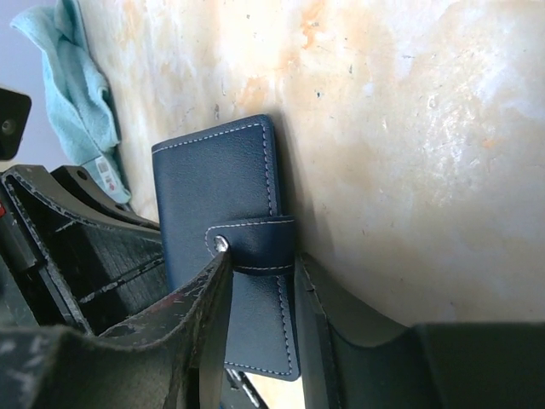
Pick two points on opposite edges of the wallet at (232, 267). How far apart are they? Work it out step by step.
Real span ≈ 10.7 cm
Opposite edges: (215, 128), (245, 371)
Span in the image = √((245 − 215)² + (371 − 128)²) = 245 px
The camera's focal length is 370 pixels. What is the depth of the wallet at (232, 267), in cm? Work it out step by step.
Depth = focal length × real span ÷ span in the image = 370 × 10.7 ÷ 245 = 16.2 cm
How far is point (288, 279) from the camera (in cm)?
14.4
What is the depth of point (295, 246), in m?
0.15
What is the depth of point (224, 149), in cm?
15.3
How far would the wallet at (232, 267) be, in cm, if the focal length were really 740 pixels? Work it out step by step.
Depth = focal length × real span ÷ span in the image = 740 × 10.7 ÷ 245 = 32.3 cm
